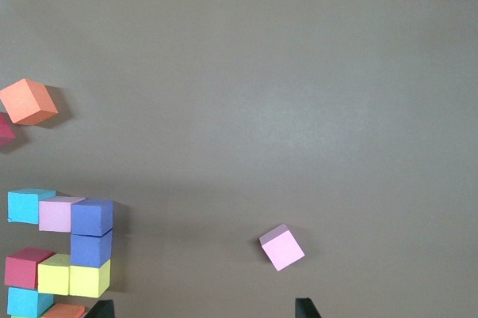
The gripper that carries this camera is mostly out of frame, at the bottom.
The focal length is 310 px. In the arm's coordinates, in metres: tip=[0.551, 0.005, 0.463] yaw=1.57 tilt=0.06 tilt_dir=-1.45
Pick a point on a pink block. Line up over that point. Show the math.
Pink block: at (280, 244)
Where the gripper would land: (231, 192)
Error right in the picture ≈ 0.091 m
Error up in the picture ≈ -0.092 m
Picture right, in the arm's axes = (cos(yaw), sin(yaw)) = (cos(1.57), sin(1.57)) = (0.001, 1.000)
Picture up, in the arm's axes = (-sin(yaw), cos(yaw)) = (-1.000, 0.001)
Move = error right · picture right + error up · picture up = 0.091 · (0.001, 1.000) + (-0.092) · (-1.000, 0.001) = (0.092, 0.091) m
New position = tip + move = (0.551, 0.005) + (0.092, 0.091) = (0.643, 0.096) m
Length of the move = √(0.092² + 0.091²) = 0.129 m
Lined up already (within 0.02 m)? 0.129 ≥ 0.02, so no
